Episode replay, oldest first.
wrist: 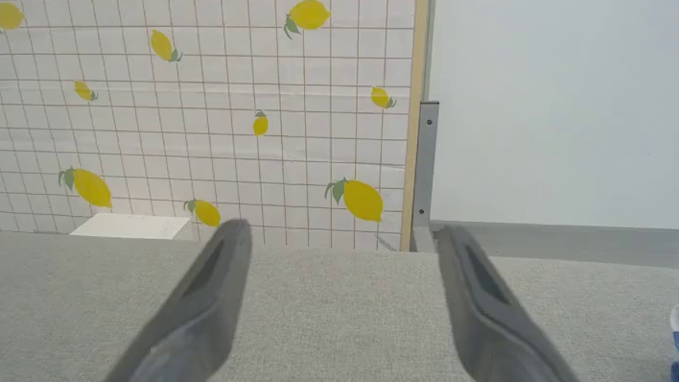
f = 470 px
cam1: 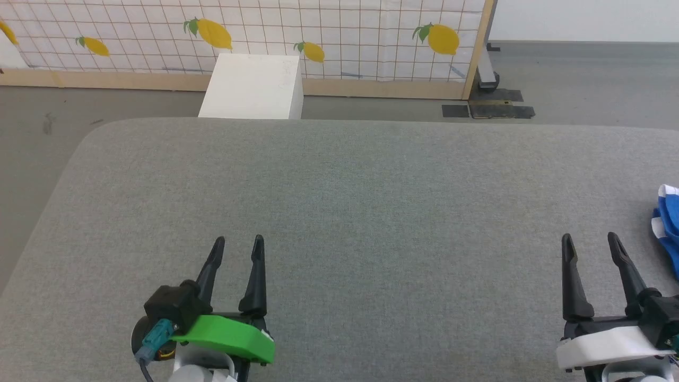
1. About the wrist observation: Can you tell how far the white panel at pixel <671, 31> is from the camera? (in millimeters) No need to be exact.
931 millimeters
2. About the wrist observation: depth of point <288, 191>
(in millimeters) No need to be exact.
968 millimeters
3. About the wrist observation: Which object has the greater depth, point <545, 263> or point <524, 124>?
Point <524, 124>
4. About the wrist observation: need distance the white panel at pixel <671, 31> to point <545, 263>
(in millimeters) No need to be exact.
766 millimeters
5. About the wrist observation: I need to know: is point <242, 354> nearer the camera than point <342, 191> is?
Yes
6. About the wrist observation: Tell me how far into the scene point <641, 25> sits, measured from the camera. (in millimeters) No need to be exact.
934 millimeters
